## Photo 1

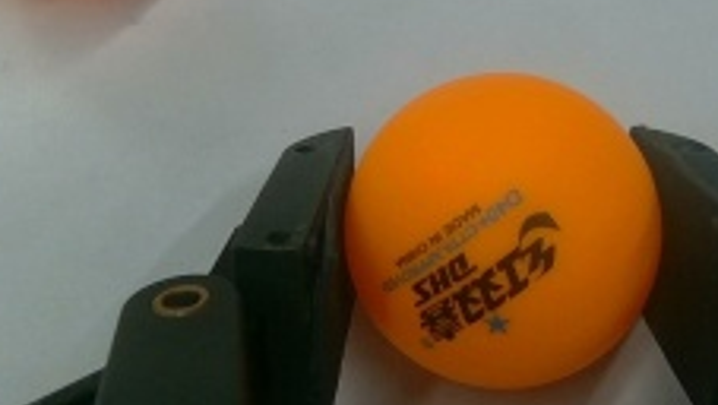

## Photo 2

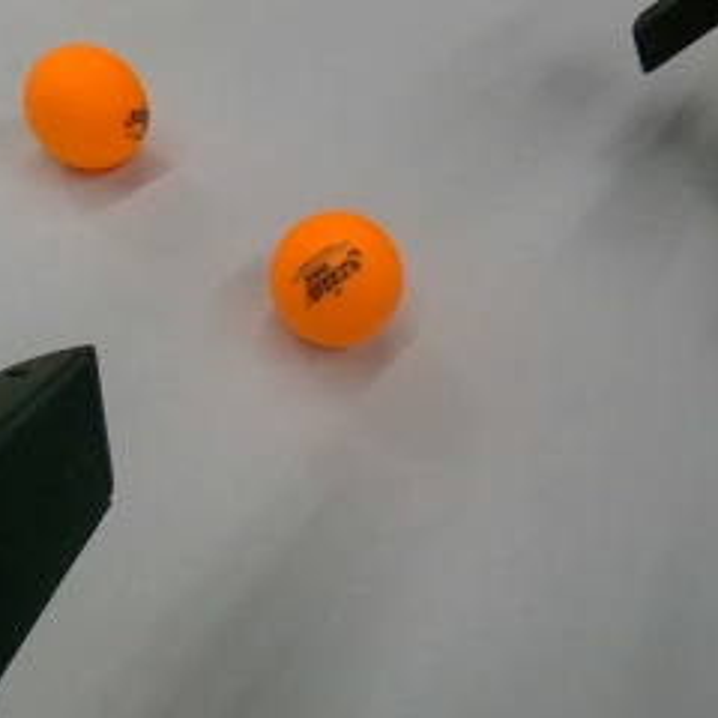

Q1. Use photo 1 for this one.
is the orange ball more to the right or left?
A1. right

